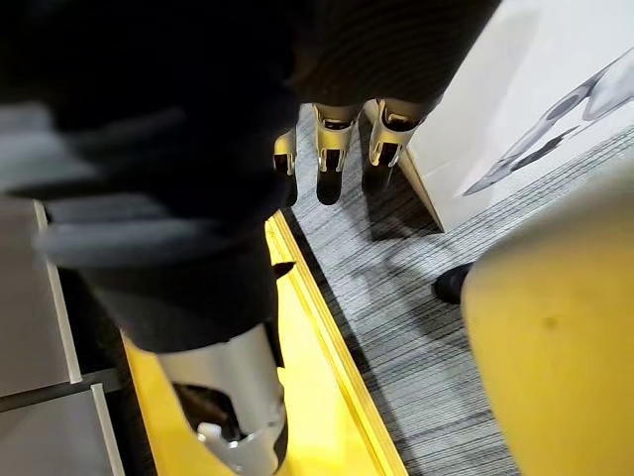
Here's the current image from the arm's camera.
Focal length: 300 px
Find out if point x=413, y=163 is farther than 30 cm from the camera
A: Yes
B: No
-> B
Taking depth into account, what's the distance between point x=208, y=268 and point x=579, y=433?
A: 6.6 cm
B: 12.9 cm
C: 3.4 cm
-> B
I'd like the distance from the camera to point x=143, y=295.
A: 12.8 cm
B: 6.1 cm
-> B
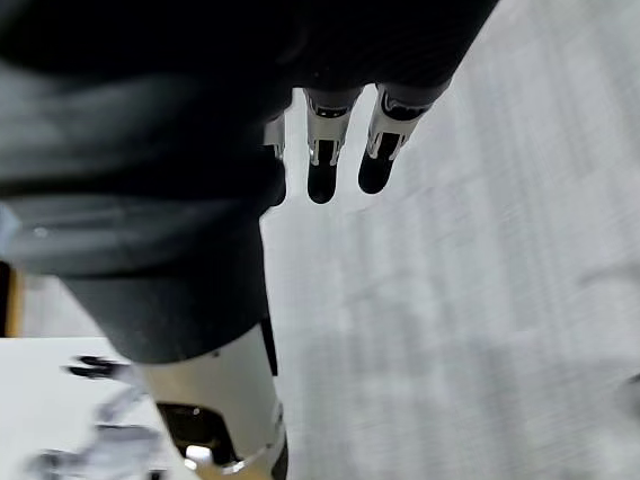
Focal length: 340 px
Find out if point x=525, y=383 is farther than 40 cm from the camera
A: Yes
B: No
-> A
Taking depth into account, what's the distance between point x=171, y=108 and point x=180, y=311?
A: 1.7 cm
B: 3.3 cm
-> B
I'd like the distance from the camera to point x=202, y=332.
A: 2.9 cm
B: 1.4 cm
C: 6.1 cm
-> C
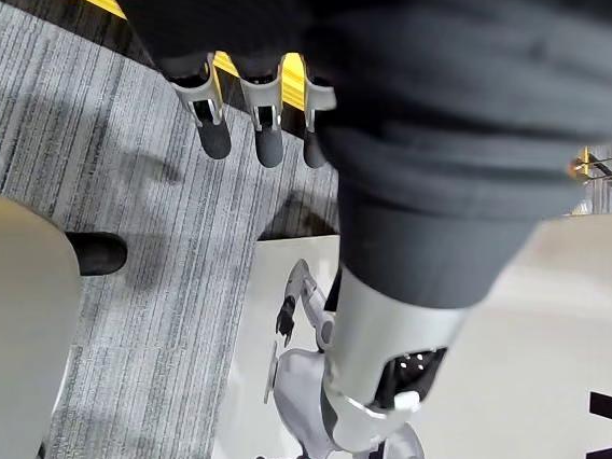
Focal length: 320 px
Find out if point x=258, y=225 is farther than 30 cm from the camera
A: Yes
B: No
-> A
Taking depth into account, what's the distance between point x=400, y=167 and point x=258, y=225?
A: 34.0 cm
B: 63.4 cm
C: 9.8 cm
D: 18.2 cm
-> B
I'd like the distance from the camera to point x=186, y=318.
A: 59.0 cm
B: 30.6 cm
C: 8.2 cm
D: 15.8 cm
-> A
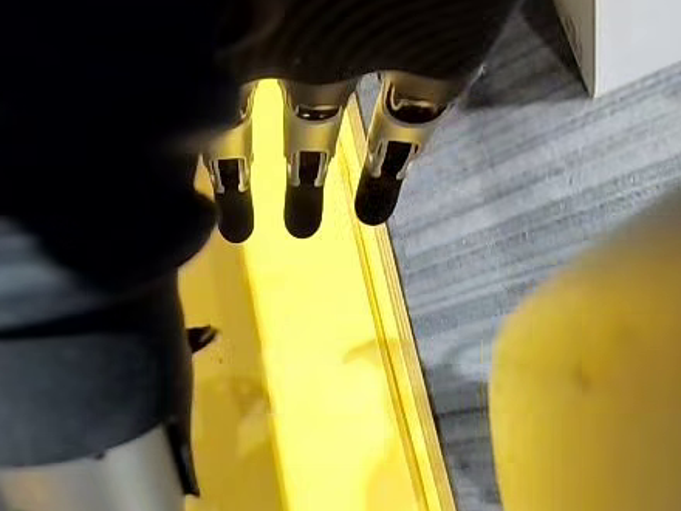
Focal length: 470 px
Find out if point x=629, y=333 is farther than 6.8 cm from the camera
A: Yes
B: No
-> A
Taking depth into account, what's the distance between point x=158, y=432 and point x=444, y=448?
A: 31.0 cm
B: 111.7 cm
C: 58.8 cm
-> C
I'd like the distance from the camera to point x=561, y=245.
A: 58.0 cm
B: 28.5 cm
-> A
